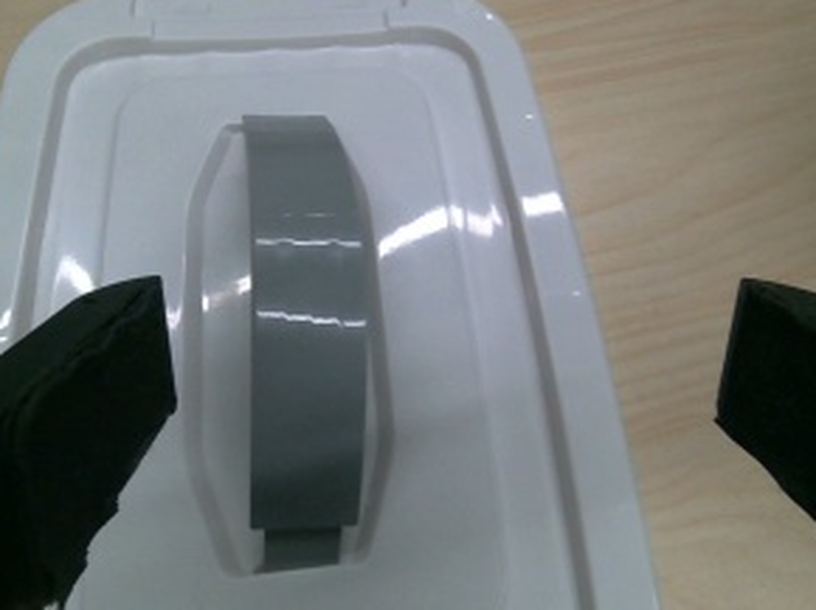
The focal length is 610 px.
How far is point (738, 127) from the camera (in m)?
0.213
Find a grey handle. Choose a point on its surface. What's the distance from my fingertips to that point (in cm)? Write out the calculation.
Where the fingertips would meet: pixel (443, 313), depth ~ 11.4 cm
Grey handle: pixel (308, 344), depth ~ 12.7 cm
Forward = object depth - fingertip depth = 12.7 - 11.4 = 1.3 cm
Right of the fingertips ~ -2.7 cm
Down from the fingertips ~ 0.7 cm
Distance = sqrt(forward**2 + right**2 + down**2) = sqrt(1.3**2 + (-2.7)**2 + 0.7**2) = 3.1 cm
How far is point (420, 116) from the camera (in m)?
0.199
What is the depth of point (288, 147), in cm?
15.3
